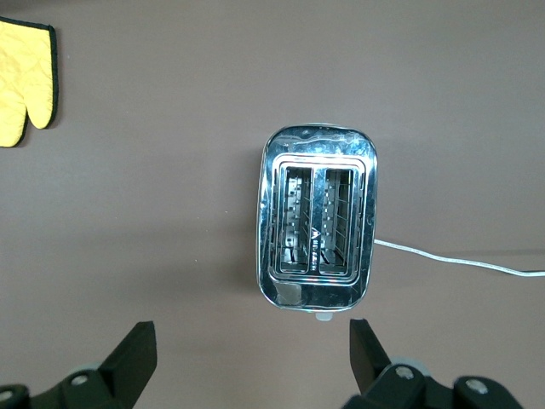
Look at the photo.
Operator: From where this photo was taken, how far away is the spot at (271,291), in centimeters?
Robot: 43.7 cm from the camera.
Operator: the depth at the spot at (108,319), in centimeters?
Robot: Approximately 63.2 cm.
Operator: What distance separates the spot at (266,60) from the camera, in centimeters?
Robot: The spot at (266,60) sits about 59.0 cm away.
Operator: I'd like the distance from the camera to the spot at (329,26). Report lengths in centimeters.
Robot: Roughly 58.4 cm from the viewpoint.
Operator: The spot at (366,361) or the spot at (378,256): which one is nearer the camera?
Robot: the spot at (366,361)
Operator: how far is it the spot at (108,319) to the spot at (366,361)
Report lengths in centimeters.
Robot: approx 64.3 cm
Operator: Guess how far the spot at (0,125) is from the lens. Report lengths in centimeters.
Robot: Depth: 58.7 cm.
